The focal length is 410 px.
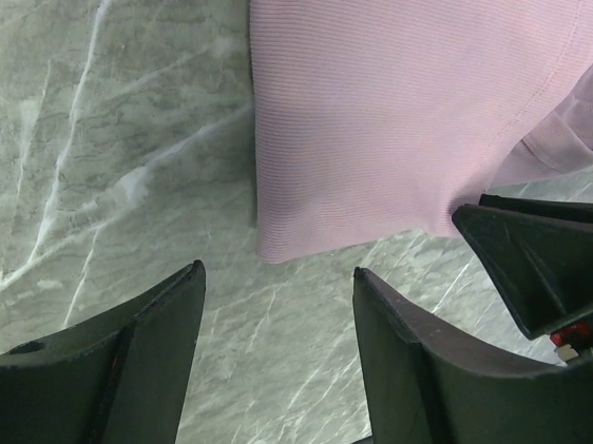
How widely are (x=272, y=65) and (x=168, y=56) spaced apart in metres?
0.039

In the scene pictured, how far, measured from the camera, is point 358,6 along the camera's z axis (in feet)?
0.525

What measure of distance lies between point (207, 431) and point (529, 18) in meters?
0.302

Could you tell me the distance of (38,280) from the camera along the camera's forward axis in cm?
17.0

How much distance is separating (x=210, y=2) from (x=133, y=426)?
0.455 ft

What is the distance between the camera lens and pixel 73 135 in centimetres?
15.0

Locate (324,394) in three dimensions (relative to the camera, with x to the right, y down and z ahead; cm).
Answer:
(2.2, 13.4, 31.9)

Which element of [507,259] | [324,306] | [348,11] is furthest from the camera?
[324,306]

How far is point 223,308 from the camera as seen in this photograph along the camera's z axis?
0.226 m

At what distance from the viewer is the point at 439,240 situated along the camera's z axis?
0.948 feet

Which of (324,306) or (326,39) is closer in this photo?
(326,39)

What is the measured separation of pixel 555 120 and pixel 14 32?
28.2 cm

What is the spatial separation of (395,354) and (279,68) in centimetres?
11.8

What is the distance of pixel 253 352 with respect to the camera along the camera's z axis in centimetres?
25.6

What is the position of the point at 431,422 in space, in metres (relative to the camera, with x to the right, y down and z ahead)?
(0.022, 0.033, 0.067)

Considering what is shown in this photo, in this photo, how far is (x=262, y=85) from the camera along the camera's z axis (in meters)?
0.165

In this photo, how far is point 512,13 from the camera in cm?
19.0

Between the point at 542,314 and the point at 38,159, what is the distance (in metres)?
0.241

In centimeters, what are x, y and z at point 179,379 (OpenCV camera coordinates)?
(-3.4, 4.6, 12.1)

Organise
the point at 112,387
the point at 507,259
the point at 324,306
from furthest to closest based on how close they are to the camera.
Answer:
the point at 324,306 > the point at 507,259 > the point at 112,387

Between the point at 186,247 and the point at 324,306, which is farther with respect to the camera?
the point at 324,306

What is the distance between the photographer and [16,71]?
133 millimetres
